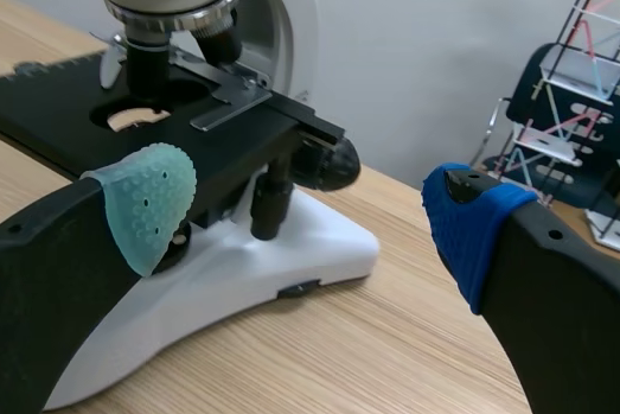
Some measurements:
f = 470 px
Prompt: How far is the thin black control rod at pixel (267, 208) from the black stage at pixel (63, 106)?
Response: 15cm

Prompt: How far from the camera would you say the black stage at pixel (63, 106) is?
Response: 24cm

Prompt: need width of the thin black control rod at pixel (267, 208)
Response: 3cm

